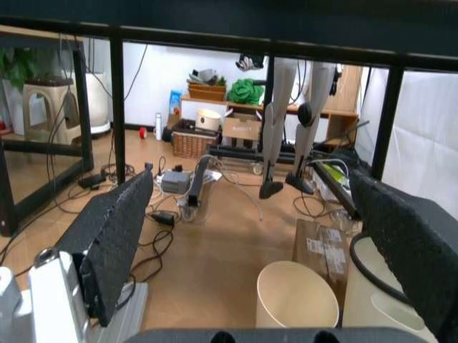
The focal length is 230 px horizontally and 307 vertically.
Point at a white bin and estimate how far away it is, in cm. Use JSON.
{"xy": [295, 296], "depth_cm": 74.9}
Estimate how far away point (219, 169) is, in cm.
203.6
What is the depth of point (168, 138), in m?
2.519
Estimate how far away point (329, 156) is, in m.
2.078
